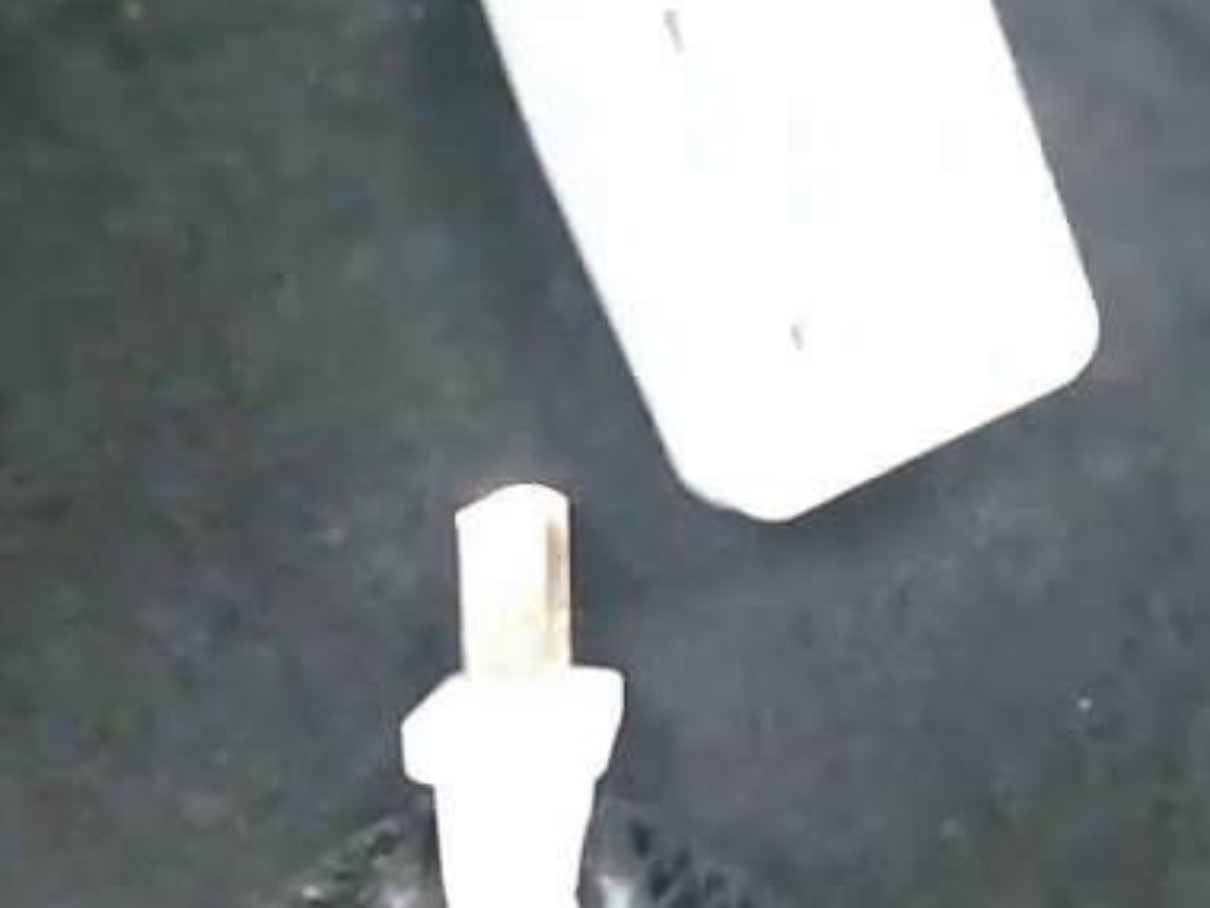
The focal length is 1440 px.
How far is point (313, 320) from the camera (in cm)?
11.1
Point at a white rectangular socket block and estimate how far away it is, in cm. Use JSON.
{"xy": [778, 116], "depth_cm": 9.5}
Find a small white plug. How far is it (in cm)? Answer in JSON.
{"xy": [511, 743], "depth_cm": 10.9}
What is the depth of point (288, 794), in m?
0.119
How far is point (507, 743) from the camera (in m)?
0.109
